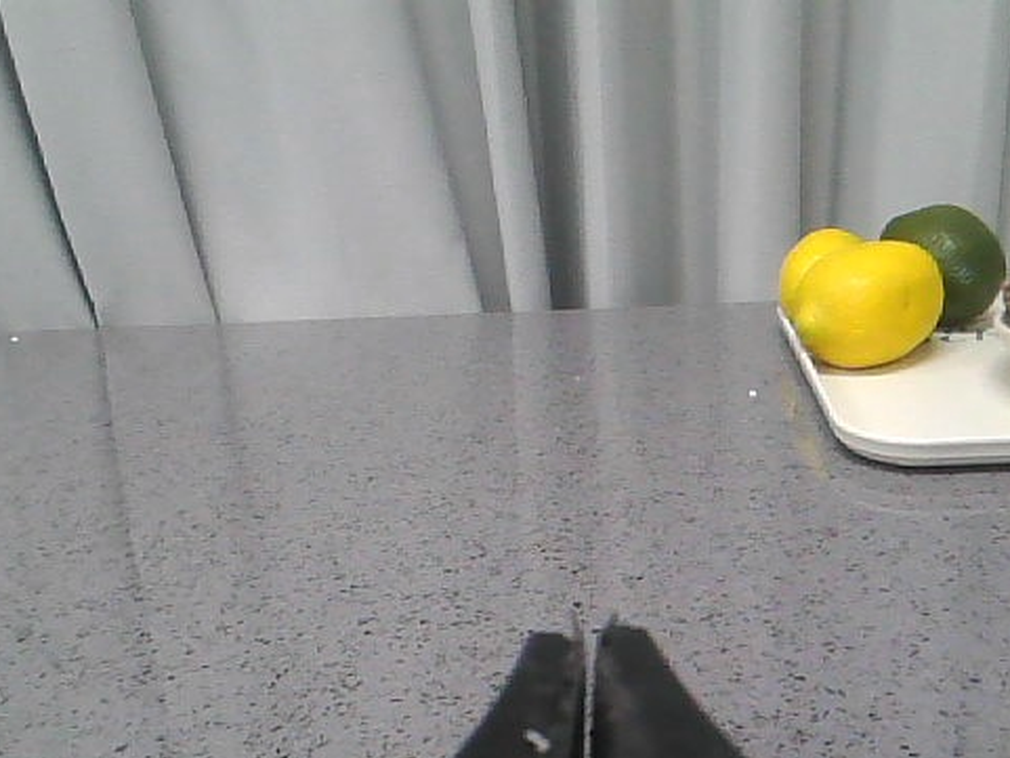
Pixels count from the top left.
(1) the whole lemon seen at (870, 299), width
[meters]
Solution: 0.071 m
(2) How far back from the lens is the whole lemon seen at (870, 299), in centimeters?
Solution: 49.9 cm
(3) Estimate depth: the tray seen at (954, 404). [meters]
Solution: 0.471 m
